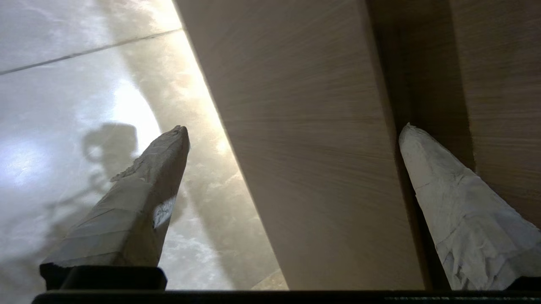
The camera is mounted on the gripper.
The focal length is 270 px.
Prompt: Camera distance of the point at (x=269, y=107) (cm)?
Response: 20.7 centimetres

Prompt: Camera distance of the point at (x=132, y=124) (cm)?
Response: 50.4 centimetres

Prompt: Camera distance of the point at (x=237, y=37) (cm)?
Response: 20.6 centimetres

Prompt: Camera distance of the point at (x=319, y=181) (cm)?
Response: 18.6 centimetres

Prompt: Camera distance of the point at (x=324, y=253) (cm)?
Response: 22.9 centimetres

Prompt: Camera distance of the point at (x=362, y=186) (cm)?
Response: 14.9 centimetres

